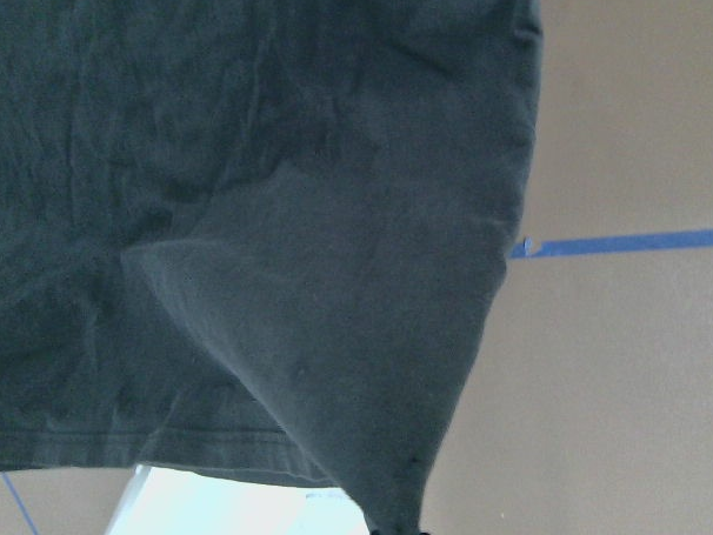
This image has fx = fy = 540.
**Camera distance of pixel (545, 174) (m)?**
0.309 m from the camera.

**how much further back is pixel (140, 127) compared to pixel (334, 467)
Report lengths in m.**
Something like 0.152 m.

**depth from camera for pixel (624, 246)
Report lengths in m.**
0.310 m or so.

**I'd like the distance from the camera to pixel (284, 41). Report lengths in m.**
Roughly 0.291 m from the viewpoint.

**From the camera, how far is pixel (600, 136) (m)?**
I'd say 0.292 m.

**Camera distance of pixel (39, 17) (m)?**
The camera is 0.324 m from pixel (39, 17).

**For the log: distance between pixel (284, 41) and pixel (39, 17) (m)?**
approx 0.158 m

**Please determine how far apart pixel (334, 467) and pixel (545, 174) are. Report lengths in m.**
Around 0.213 m.

